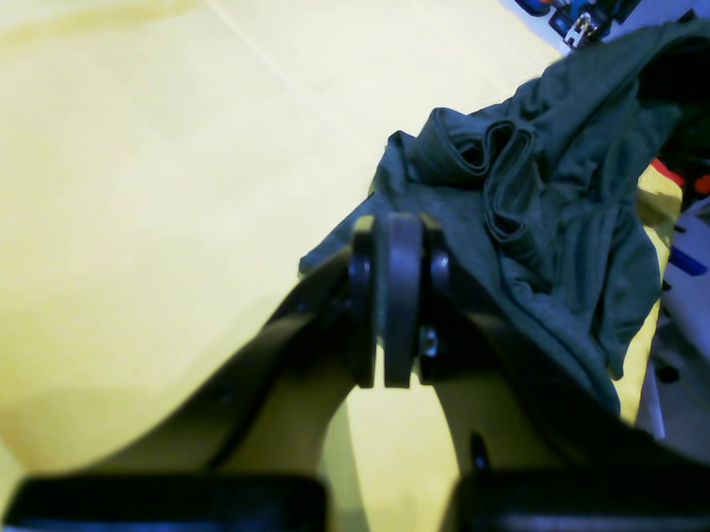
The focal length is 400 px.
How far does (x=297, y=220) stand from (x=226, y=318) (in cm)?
6.4

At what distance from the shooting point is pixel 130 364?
0.150 m

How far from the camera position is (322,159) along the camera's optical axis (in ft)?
0.796

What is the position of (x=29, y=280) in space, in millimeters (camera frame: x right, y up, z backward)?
(-114, -5, -152)

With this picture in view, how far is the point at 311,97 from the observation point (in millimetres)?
268

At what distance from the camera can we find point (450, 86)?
0.347 m

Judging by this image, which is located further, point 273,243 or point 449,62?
point 449,62

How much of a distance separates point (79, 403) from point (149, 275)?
1.99 inches

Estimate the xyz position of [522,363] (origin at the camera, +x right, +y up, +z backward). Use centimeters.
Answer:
(2.8, -1.6, -6.5)

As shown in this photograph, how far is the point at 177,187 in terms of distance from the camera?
0.193 meters

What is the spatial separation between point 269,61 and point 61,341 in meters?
0.207

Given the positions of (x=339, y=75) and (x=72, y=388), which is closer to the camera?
(x=72, y=388)

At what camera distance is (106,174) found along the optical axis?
18.3 cm

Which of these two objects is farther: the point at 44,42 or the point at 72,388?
the point at 44,42

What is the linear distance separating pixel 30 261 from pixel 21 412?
53mm

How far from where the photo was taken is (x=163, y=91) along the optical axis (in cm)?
22.1

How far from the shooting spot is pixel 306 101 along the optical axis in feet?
0.864
